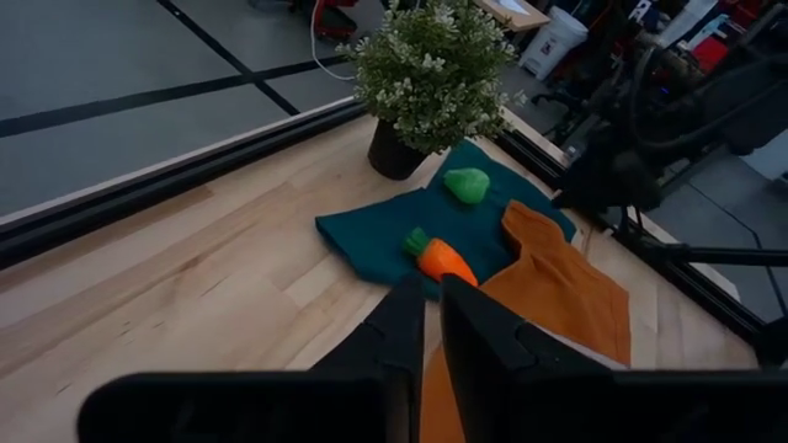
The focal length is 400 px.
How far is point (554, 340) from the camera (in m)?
0.069
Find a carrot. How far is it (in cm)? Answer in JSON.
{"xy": [438, 260], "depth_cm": 40.8}
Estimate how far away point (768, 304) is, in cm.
290.3
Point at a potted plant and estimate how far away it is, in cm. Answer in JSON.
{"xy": [431, 60], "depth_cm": 36.7}
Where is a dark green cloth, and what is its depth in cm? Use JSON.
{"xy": [365, 233], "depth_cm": 42.3}
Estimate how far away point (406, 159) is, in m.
0.500
